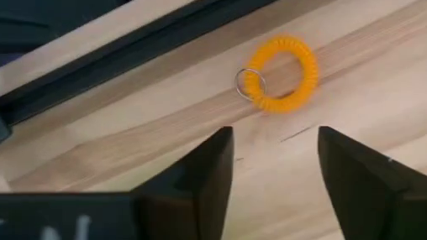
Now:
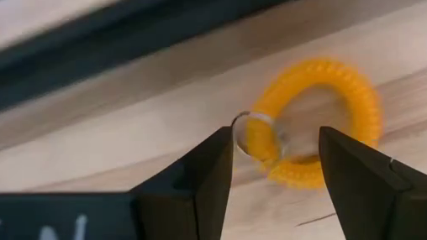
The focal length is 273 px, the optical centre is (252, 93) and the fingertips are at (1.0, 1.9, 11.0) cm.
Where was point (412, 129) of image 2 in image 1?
[338, 73]
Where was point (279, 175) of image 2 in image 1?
[265, 107]
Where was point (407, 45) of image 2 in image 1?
[328, 26]
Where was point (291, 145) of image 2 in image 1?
[271, 89]
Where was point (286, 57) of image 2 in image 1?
[264, 38]
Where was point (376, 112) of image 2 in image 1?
[315, 67]
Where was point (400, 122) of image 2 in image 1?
[330, 70]
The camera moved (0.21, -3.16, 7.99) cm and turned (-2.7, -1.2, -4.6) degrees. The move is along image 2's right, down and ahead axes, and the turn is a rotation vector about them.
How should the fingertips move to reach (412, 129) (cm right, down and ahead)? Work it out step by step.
Match in image 1: (338, 73)
Lens distortion: small
Corrected for the turn = (338, 73) rotated by (2.7, 1.2, 4.6) degrees = (347, 67)
Shift in x = 347 − 412 = -65 px
Pixels from centre = 347 − 252 = 95 px
Depth = (focal length × move right − pixels from centre × move ahead) / shift = (273 × 0.21 − 95 × 7.99) / (-65) = (57.33 − 759.05) / (-65) = -701.72 / (-65) = 10.8 cm
Right of the camera = (x − centre x) × depth / focal length = (412 − 252) × 10.8 / 273 = 6.3 cm
Down from the camera = (y − centre y) × depth / focal length = (129 − 93) × 10.8 / 273 = 1.4 cm
From the fingertips = (right, down, depth) − fingertips = (6.3, 1.4, 10.8) − (1.0, 1.9, 11.0) = (5.3, -0.5, -0.2) cm
Between the fingers? no
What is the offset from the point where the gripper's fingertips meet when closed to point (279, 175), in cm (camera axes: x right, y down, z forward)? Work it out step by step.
Match in image 1: (265, 107)
Lens distortion: small
Corrected for the turn = (265, 107) rotated by (2.7, 1.2, 4.6) degrees = (270, 95)
Shift in y = 95 − 175 = -80 px
Pixels from centre = 95 − 93 = 2 px
Depth = (focal length × move down − pixels from centre × move ahead) / shift = (273 × (-3.16) − 2 × 7.99) / (-80) = (-862.68 − 15.98) / (-80) = -878.66 / (-80) = 11.0 cm
Right of the camera = (x − centre x) × depth / focal length = (279 − 252) × 11.0 / 273 = 1.1 cm
Down from the camera = (y − centre y) × depth / focal length = (175 − 93) × 11.0 / 273 = 3.3 cm
From the fingertips = (right, down, depth) − fingertips = (1.1, 3.3, 11.0) − (1.0, 1.9, 11.0) = (0.1, 1.4, 0.0) cm
Between the fingers? maybe
